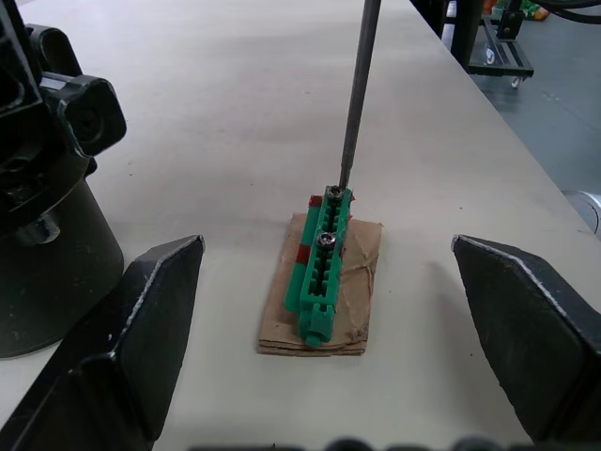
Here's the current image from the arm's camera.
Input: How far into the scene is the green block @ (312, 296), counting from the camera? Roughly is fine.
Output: Approx. 9 cm.
